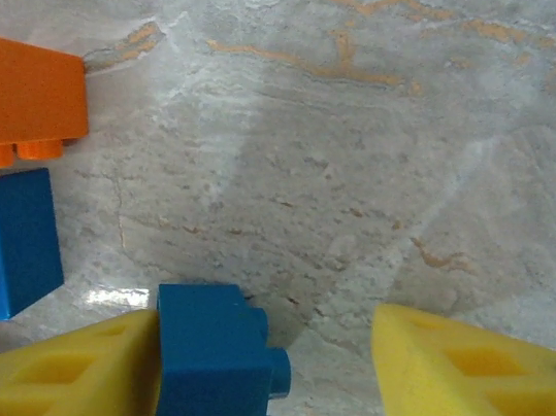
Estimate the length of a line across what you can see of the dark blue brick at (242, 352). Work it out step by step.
Real span ≈ 2.5 cm
Edge pixels: (161, 352), (286, 352)
Apparent span = 286 - 161 = 125 px
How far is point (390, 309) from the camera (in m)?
0.086
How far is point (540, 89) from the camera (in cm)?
8.4
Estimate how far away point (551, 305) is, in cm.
9.0
